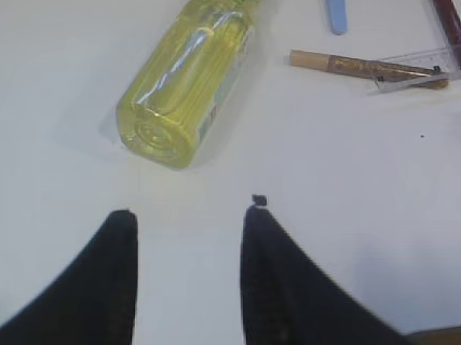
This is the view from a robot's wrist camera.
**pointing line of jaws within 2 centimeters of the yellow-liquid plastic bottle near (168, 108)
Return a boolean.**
false

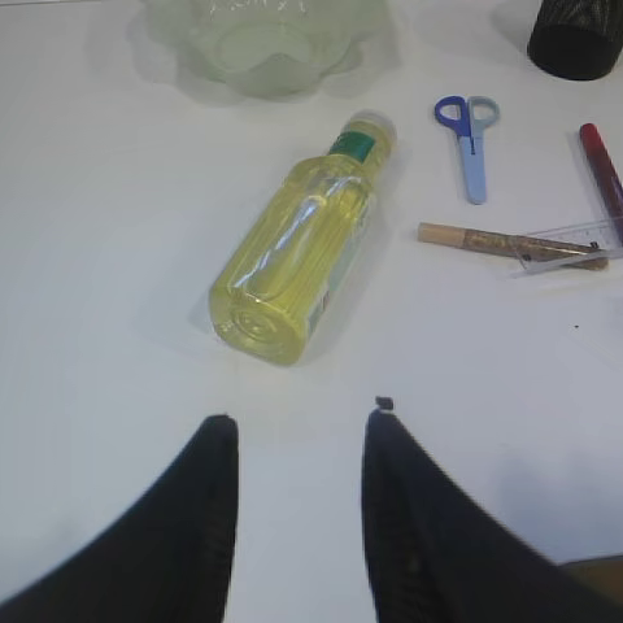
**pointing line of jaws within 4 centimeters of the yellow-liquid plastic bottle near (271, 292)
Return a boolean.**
false

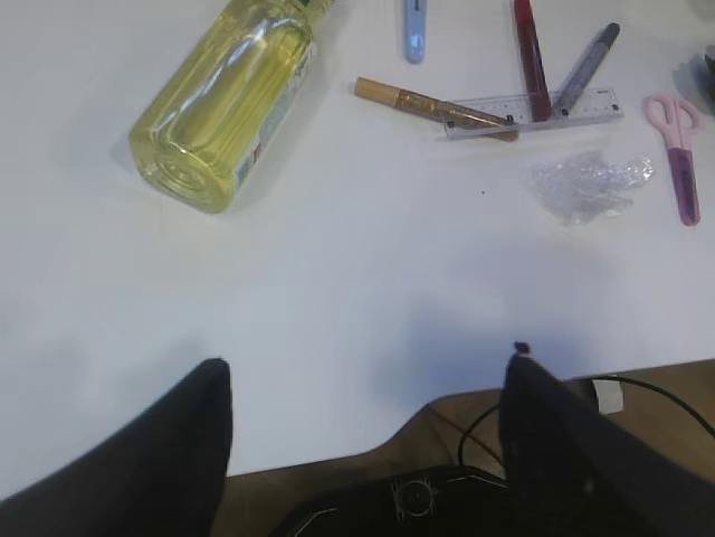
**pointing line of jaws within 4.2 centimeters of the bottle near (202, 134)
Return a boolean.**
false

